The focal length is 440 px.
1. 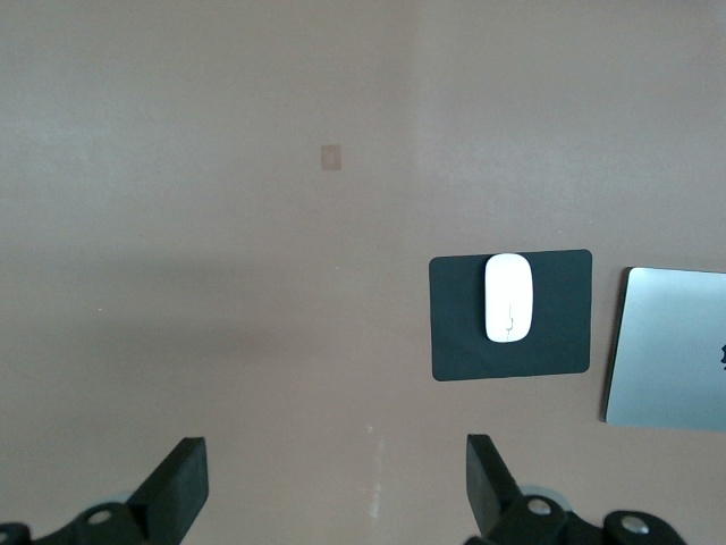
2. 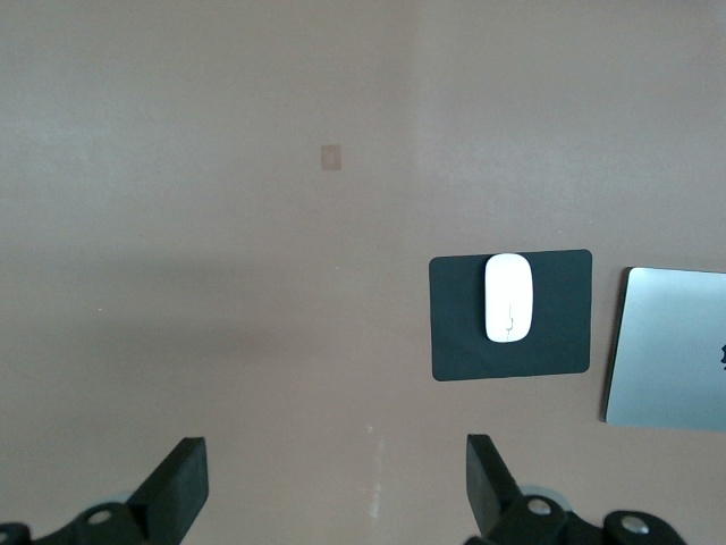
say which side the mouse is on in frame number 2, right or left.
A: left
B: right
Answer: B
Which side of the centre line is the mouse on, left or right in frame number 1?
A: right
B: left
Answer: A
